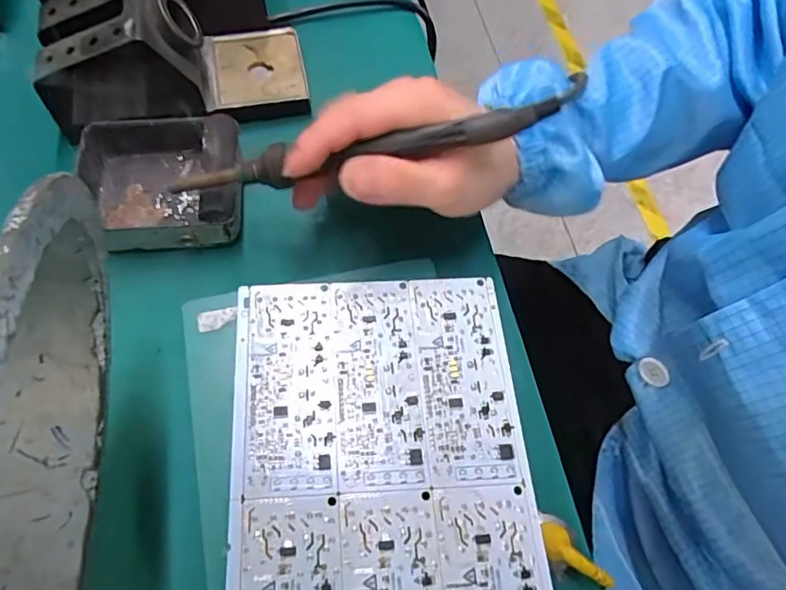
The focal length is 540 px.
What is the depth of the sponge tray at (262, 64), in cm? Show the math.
Edge pixels: (207, 75), (304, 65)
Actual size ≈ 6.8 cm
Size in the image = √((304 - 207)² + (75 - 65)²) = 98 px
Distance from the camera = focal length × actual size / size in the image = 540 × 6.8 / 98 = 37.5 cm
